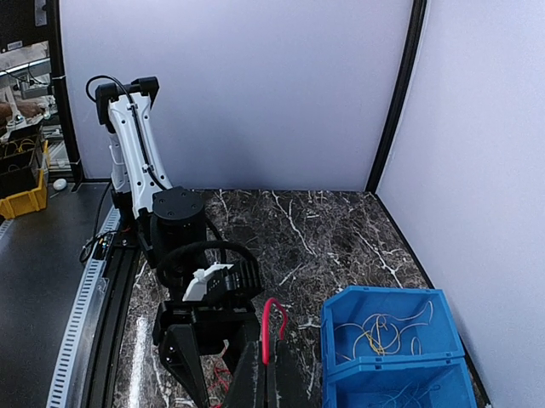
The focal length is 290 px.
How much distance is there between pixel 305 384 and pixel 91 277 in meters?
0.499

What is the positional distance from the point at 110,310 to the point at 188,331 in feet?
1.273

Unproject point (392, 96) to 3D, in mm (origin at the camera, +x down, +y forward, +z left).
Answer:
(-343, 819, -406)

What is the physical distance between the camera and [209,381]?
0.433m

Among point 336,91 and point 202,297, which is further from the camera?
point 336,91

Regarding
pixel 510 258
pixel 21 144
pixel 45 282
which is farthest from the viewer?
pixel 21 144

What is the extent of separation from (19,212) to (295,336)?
33.21 inches

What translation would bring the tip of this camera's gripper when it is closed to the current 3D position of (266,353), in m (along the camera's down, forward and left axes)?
(-0.007, -0.012, 0.000)

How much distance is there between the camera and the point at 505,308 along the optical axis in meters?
0.423

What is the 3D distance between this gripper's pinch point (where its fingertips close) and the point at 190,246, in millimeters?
204

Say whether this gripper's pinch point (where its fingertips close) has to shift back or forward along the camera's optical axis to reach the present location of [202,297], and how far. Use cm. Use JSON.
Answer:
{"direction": "forward", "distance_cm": 17.0}

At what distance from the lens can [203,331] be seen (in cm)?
26.0

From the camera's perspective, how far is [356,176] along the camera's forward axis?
0.992 m

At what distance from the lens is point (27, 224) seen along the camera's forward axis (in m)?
0.655

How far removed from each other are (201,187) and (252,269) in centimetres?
74.3

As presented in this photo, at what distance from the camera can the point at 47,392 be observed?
1.119 feet

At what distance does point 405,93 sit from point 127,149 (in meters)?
0.801

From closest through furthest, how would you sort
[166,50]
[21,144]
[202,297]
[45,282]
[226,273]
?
1. [226,273]
2. [202,297]
3. [45,282]
4. [166,50]
5. [21,144]

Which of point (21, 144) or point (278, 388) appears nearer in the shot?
point (278, 388)

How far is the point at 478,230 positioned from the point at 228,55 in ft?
2.451

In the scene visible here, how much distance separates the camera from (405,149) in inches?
31.88

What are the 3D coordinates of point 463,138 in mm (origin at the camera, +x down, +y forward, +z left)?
(-157, 566, -469)

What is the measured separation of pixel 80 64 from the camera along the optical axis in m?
0.645

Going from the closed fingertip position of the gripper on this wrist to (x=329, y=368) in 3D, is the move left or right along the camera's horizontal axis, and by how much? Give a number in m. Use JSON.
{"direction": "right", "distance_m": 0.104}

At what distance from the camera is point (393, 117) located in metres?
0.841

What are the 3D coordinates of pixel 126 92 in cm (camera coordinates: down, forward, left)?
(-16.6, 37.6, 20.3)
